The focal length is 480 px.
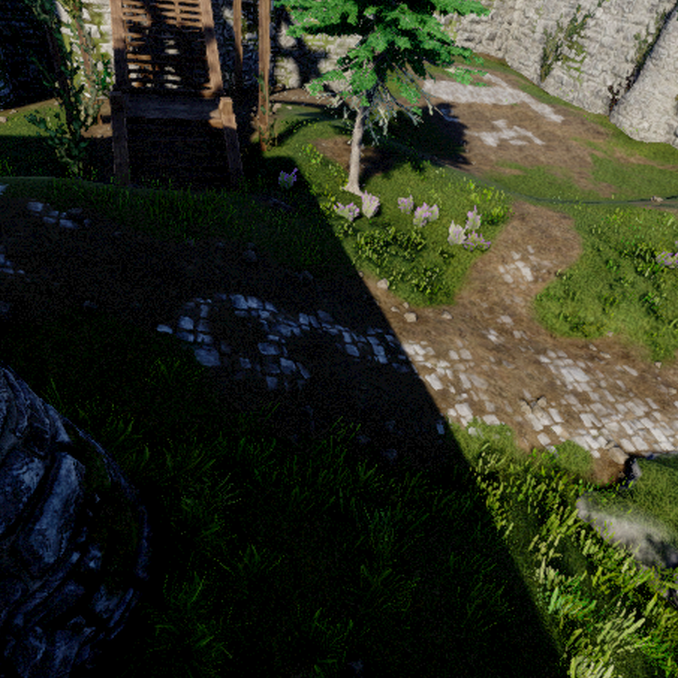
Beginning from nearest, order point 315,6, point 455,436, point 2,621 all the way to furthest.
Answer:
point 2,621 < point 455,436 < point 315,6

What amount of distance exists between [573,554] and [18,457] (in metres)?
7.65

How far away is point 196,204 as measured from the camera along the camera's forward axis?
10556 millimetres

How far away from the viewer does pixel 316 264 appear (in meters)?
11.4

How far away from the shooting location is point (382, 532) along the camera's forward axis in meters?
6.37

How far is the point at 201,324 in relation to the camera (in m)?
8.27

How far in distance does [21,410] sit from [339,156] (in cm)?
1661

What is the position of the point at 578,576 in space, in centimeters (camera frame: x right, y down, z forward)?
(332, 330, 646)

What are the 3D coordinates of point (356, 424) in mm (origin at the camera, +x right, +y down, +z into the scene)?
(319, 1483, 8162)

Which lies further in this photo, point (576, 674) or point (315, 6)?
point (315, 6)

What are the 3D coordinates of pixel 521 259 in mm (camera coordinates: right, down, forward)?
(5353, -2282, 14051)

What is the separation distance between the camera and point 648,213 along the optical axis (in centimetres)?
1625

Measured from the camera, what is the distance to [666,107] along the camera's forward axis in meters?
25.4

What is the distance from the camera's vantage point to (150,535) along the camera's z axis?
5.33 meters

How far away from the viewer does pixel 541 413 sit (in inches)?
385

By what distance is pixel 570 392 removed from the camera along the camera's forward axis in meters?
10.6

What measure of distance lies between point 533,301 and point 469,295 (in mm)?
1775

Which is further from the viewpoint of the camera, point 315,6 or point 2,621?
point 315,6

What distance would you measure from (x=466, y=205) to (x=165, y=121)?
958 centimetres

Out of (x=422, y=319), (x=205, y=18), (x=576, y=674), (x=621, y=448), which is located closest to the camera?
(x=576, y=674)

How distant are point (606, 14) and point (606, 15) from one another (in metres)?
0.08

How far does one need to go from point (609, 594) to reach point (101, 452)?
289 inches

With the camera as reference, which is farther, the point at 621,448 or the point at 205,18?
the point at 205,18
